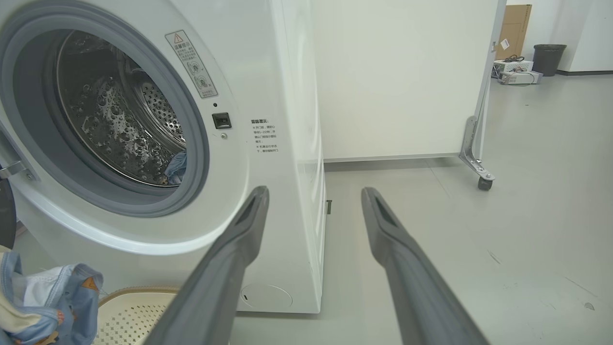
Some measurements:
1. how far between the point at <394, 22> and the point at <459, 92>
In cm, please. Format: JSON
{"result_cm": 35.9}
2. How far apart are the point at <206, 231> and the point at <229, 129> in real space, point to point? In cm, please. Format: JSON
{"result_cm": 20.9}
3. At which pixel can you see a dark bin, and how far away, in cm? Format: JSON
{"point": [547, 59], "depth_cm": 212.2}
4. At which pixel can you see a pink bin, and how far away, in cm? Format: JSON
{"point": null, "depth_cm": null}
